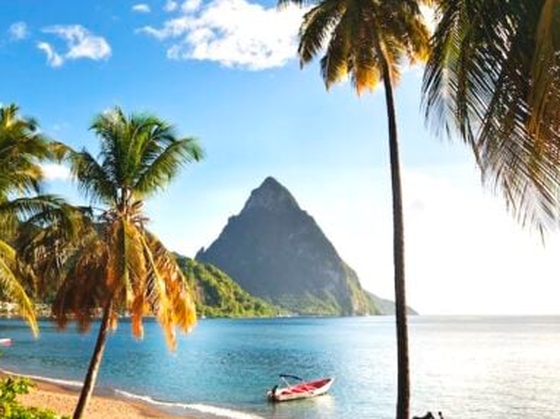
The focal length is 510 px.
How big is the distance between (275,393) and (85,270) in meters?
22.0

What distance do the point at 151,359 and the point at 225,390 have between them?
76.2 feet

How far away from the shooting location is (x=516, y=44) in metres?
6.42

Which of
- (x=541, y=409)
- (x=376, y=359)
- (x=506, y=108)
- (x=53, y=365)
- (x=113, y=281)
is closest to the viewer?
(x=506, y=108)

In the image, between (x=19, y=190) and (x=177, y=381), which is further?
(x=177, y=381)

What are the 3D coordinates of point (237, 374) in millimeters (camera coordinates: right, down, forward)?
(-4086, 14489, 45758)

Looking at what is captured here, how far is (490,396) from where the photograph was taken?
36.6 metres

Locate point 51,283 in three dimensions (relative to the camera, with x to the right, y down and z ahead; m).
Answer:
(-6.61, 2.15, 14.04)

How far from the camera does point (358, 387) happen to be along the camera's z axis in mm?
40029

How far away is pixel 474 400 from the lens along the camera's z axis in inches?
1371

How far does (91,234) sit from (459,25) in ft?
33.1

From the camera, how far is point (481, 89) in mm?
6776

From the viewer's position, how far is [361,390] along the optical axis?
38.7m

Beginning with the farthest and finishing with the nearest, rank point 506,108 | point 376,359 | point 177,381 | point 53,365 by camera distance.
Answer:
point 376,359, point 53,365, point 177,381, point 506,108

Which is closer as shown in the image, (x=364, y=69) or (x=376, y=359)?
(x=364, y=69)

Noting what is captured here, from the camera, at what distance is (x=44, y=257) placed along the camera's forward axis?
1398cm

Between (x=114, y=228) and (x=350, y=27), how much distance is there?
7627mm

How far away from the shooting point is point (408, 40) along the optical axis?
12497mm

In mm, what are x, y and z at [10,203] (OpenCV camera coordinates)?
(-7865, -162, 13931)

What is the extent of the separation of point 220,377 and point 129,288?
3386 cm

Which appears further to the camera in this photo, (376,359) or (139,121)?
(376,359)

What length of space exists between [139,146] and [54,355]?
2163 inches

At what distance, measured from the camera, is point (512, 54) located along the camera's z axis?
6485 millimetres
